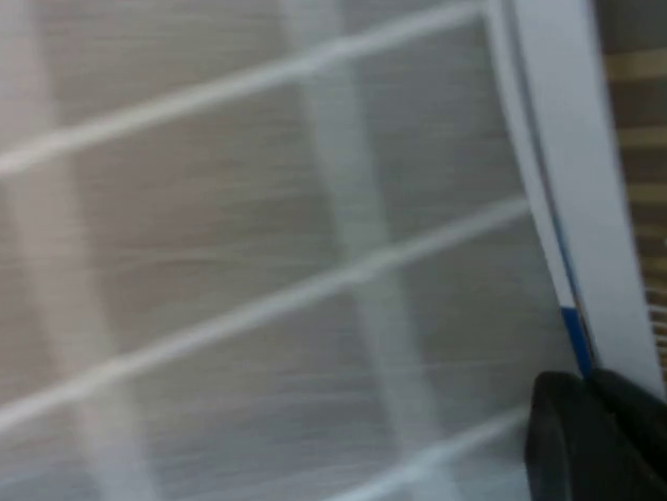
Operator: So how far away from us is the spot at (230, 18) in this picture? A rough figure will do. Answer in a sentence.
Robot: The spot at (230, 18) has a depth from the camera of 0.12 meters.
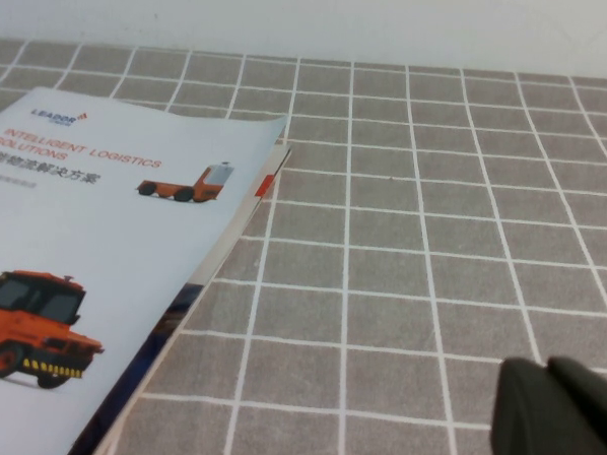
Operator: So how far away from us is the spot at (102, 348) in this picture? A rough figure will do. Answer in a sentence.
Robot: The spot at (102, 348) has a depth from the camera of 0.29 meters.
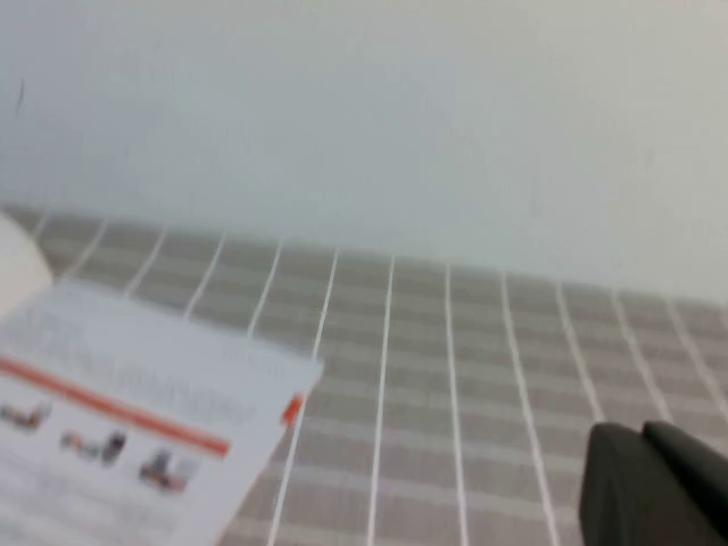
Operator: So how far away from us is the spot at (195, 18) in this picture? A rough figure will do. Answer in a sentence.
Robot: The spot at (195, 18) has a depth from the camera of 0.51 meters.
